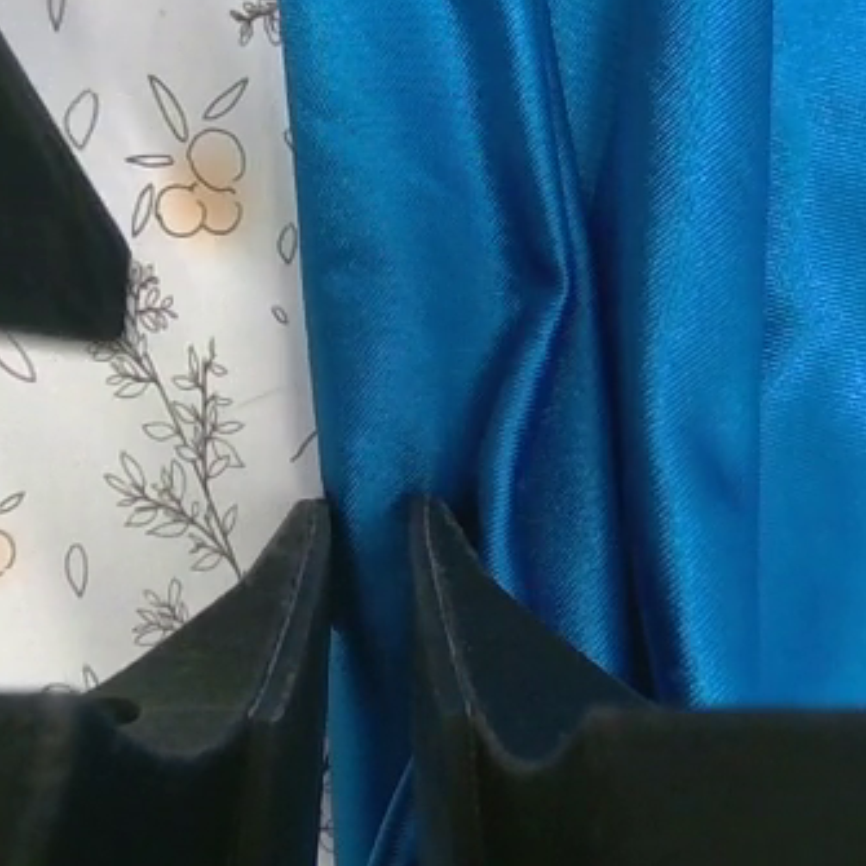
What is the depth value of the cloth @ 750,135? (Unit: millimetres) Tell me briefly.
=> Roughly 134 millimeters.
Would you need to slide right to line up with the cloth @ 750,135? Yes or no?
=> yes
